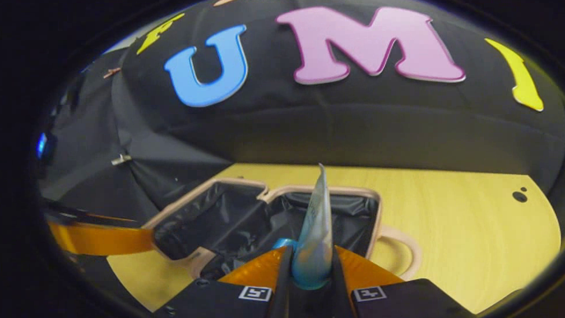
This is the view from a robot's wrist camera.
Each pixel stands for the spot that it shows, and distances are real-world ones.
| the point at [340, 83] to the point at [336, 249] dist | 37.0 cm |
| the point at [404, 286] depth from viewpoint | 5.0 cm |
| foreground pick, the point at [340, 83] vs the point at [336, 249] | the point at [336, 249] |
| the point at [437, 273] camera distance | 14.6 cm |
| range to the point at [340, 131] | 43.8 cm |
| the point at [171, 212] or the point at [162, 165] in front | the point at [171, 212] |
